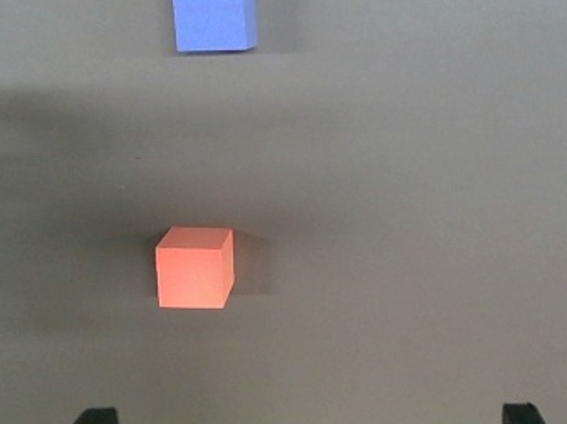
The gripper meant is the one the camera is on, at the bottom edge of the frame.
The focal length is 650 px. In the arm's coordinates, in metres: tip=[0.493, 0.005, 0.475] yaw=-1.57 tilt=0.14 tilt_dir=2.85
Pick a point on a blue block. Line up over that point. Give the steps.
Blue block: pixel (213, 9)
Where the gripper would land: (358, 120)
Error right in the picture ≈ -0.118 m
Error up in the picture ≈ 0.105 m
Picture right, in the arm's axes = (cos(yaw), sin(yaw)) = (cos(-1.57), sin(-1.57)) = (0.001, -1.000)
Picture up, in the arm's axes = (-sin(yaw), cos(yaw)) = (1.000, 0.001)
Move = error right × picture right + error up × picture up = -0.118 × (0.001, -1.000) + 0.105 × (1.000, 0.001) = (0.105, 0.118) m
Target = tip + move = (0.493, 0.005) + (0.105, 0.118) = (0.598, 0.123) m
Length of the move = √(0.105² + 0.118²) = 0.158 m
Already lined up (within 0.02 m)? 0.158 ≥ 0.02, so no
